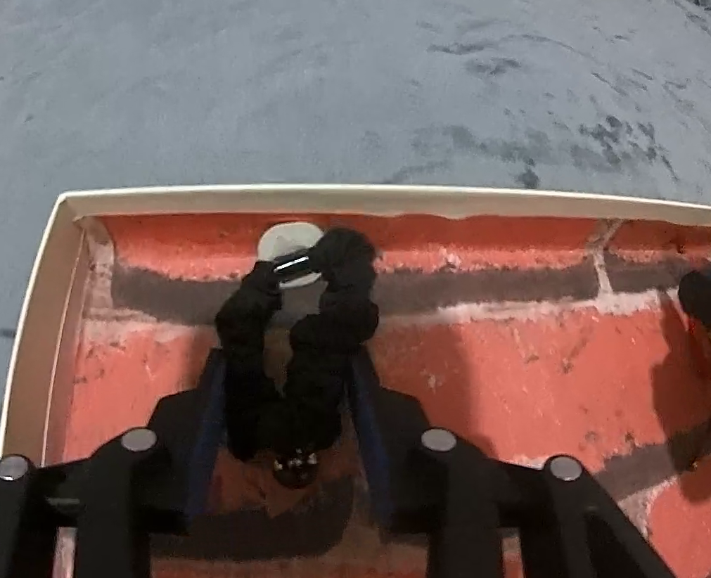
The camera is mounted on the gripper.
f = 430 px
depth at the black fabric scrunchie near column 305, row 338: 12.0 centimetres
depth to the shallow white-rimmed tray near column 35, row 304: 10.1 centimetres
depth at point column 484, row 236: 15.6 centimetres
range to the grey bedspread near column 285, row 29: 20.7 centimetres
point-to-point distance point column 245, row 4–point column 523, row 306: 22.7 centimetres
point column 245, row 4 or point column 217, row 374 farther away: point column 245, row 4
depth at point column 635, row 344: 15.7 centimetres
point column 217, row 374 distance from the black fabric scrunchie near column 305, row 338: 2.7 centimetres
